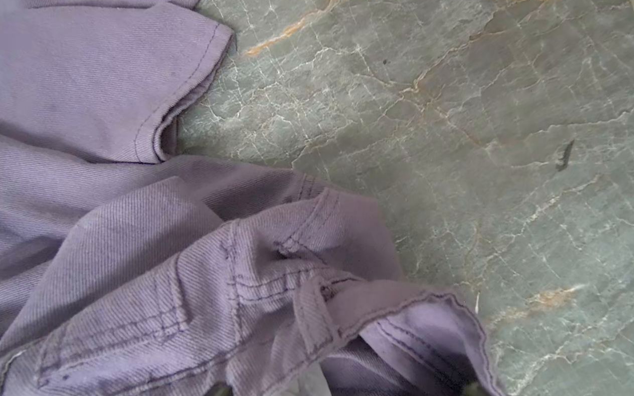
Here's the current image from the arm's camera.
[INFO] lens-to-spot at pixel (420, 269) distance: 22.1 centimetres
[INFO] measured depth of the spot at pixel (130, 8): 28.1 centimetres
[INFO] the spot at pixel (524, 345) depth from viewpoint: 19.9 centimetres
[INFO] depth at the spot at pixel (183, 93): 25.5 centimetres
